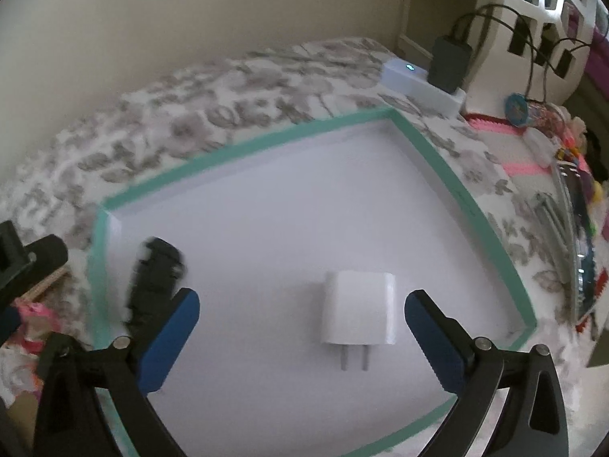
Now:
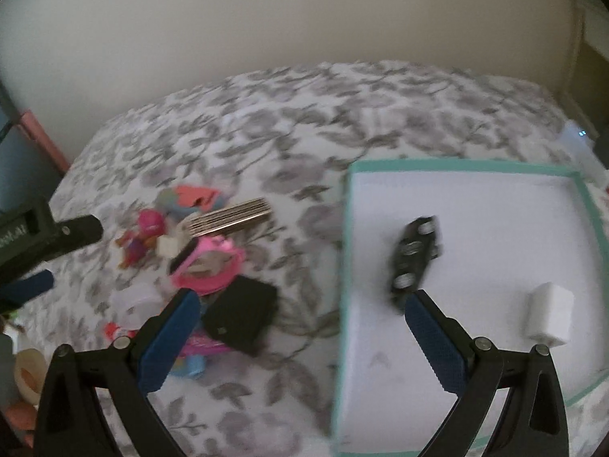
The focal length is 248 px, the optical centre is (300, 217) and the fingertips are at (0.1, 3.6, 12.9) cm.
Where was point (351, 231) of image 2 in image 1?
[101, 273]
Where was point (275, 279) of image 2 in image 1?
[79, 328]
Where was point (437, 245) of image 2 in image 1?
[180, 264]
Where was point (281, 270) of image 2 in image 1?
[80, 319]
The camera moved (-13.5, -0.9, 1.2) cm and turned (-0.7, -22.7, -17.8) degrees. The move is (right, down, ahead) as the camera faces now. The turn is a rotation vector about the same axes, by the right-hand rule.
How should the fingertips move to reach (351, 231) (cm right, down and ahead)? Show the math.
Match in image 1: (101, 273)
Lens distortion: too large to triangulate
Depth by eye ≈ 19.0 cm
Right of the camera = (x − centre x) × depth ÷ focal length = (351 − 300) × 19.0 ÷ 248 = 3.9 cm
Down from the camera = (y − centre y) × depth ÷ focal length = (231 − 217) × 19.0 ÷ 248 = 1.1 cm
From the fingertips = (right, down, depth) − fingertips = (3.9, 1.1, 19.0) − (0.1, 3.6, 12.9) = (3.8, -2.5, 6.1) cm
Would the fingertips close on that exact spot? no
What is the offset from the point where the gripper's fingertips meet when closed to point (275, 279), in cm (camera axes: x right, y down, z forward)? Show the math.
Match in image 1: (79, 328)
Lens distortion: too large to triangulate
Depth by eye ≈ 20.5 cm
Right of the camera = (x − centre x) × depth ÷ focal length = (275 − 300) × 20.5 ÷ 248 = -2.1 cm
Down from the camera = (y − centre y) × depth ÷ focal length = (279 − 217) × 20.5 ÷ 248 = 5.1 cm
From the fingertips = (right, down, depth) − fingertips = (-2.1, 5.1, 20.5) − (0.1, 3.6, 12.9) = (-2.2, 1.5, 7.6) cm
Would the fingertips close on that exact spot? no
